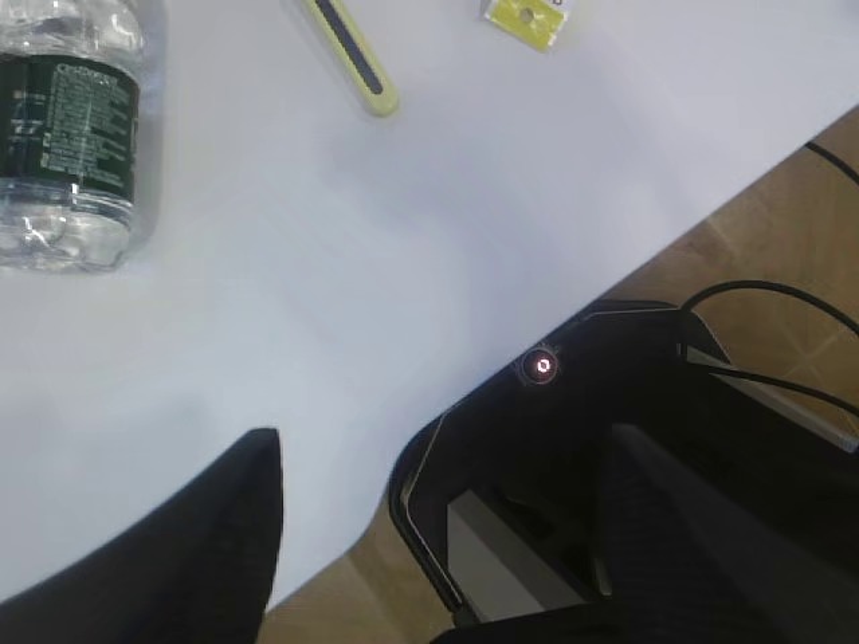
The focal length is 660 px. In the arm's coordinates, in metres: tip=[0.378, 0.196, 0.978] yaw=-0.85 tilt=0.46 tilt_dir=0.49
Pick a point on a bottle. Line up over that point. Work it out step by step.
Bottle: pixel (70, 52)
Where the gripper would land: (388, 398)
Gap right in the image ≈ -0.133 m
Gap up in the image ≈ 0.141 m
Image right, in the arm's axes = (cos(yaw), sin(yaw)) = (cos(-0.85), sin(-0.85)) = (0.660, -0.751)
Image up, in the arm's axes = (-sin(yaw), cos(yaw)) = (0.751, 0.660)
Move = gap right × image right + gap up × image up = -0.133 × (0.660, -0.751) + 0.141 × (0.751, 0.660) = (0.018, 0.193) m
Goal = tip + move = (0.378, 0.196) + (0.018, 0.193) = (0.396, 0.389) m
Length of the move = √(0.018² + 0.193²) = 0.194 m
Lined up already (within 0.02 m)? 0.194 ≥ 0.02, so no
